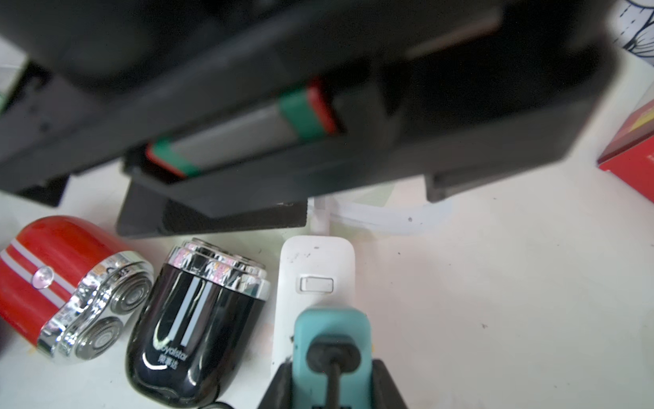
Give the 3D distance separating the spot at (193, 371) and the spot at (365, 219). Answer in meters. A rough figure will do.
Roughly 0.12 meters.
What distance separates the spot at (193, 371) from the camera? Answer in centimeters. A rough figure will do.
Approximately 12 centimeters.
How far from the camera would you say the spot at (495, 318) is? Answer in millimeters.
Close to 154 millimeters.
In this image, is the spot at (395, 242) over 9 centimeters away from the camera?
yes
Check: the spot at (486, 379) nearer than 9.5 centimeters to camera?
no
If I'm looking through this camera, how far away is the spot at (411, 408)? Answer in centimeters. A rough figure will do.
Maybe 14 centimeters.
